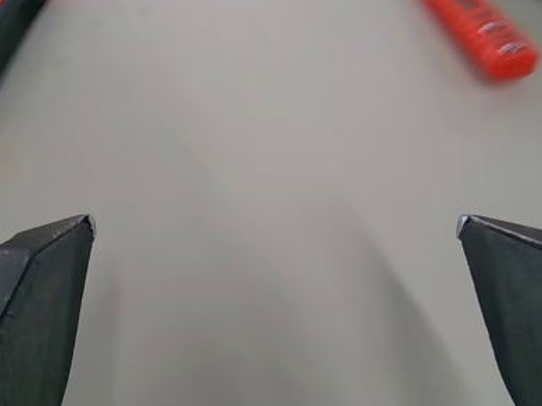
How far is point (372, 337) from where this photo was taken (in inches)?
5.01

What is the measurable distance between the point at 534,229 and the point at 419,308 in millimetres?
47

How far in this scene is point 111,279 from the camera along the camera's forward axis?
0.415 feet

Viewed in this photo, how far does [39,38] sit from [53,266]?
13.7cm

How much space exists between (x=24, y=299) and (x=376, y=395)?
80mm

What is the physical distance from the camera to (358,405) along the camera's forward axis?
0.117 meters

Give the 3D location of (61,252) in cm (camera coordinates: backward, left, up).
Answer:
(-8.4, 3.3, -0.8)

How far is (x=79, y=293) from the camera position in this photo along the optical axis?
0.094 metres

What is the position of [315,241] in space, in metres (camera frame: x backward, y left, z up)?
(-0.141, -0.011, -0.010)

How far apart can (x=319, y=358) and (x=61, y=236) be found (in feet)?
0.214

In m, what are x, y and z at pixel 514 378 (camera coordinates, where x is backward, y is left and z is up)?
(-0.085, -0.037, -0.027)

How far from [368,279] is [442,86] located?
89 millimetres

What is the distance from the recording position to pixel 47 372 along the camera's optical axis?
0.076 metres

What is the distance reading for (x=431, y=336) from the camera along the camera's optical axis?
128mm

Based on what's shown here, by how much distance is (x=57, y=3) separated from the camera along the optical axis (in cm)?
20.2

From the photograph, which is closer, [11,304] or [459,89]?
[11,304]

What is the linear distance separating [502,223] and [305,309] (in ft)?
0.166

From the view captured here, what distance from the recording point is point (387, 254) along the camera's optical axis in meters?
0.140

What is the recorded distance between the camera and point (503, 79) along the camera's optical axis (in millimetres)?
194
